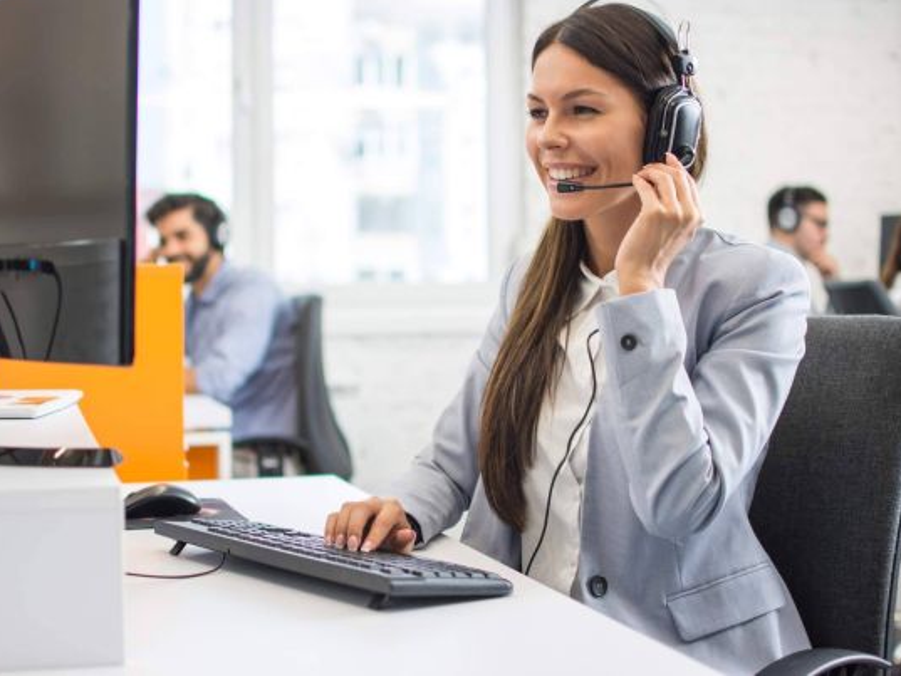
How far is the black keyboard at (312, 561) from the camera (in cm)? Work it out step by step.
Edges: (154, 524), (504, 597)
Real size ≈ 31.5 cm
Size in the image = √((504 − 154)² + (597 − 524)²) = 358 px
Focal length ≈ 1240 px
Distance from the camera = focal length × real size / size in the image = 1240 × 31.5 / 358 = 109.1 cm
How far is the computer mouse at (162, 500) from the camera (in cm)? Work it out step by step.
Edges: (123, 504), (198, 499)
Real size ≈ 8.3 cm
Size in the image = √((198 − 123)² + (504 − 499)²) = 75 px
Distance from the camera = focal length × real size / size in the image = 1240 × 8.3 / 75 = 137.2 cm
